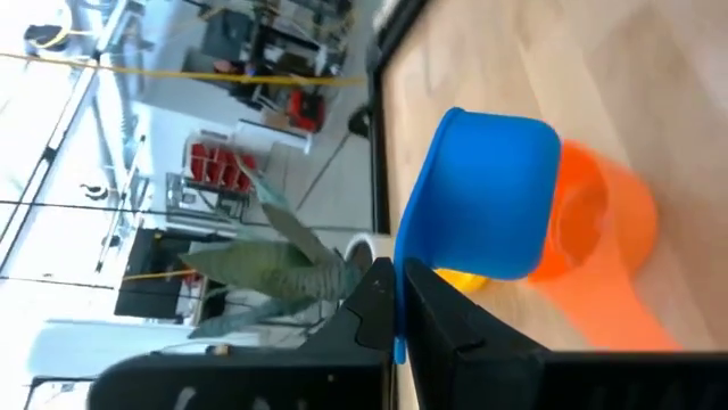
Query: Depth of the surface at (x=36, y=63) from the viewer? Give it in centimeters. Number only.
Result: 315.9
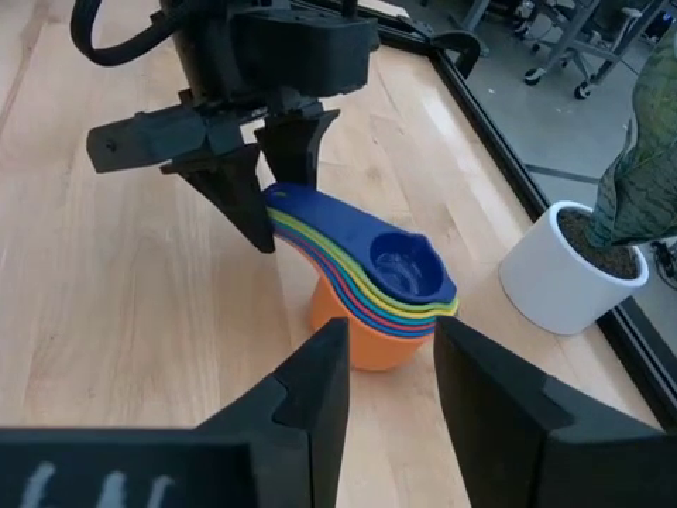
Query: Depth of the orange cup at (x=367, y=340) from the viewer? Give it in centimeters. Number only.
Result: 25.0
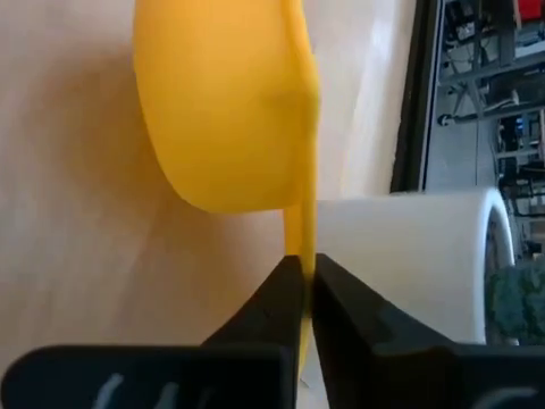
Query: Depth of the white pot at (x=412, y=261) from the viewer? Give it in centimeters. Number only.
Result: 12.9
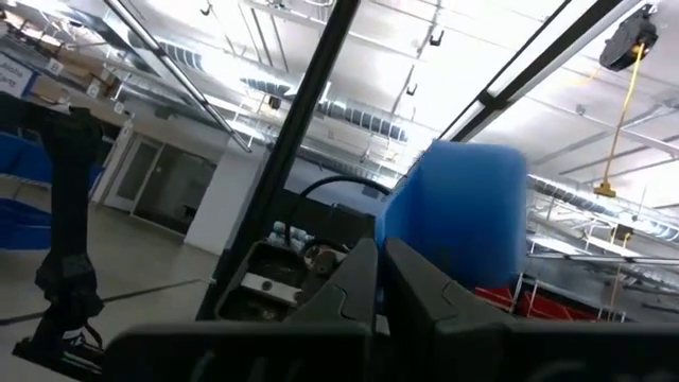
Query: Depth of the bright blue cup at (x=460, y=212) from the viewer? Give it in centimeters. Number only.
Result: 14.3
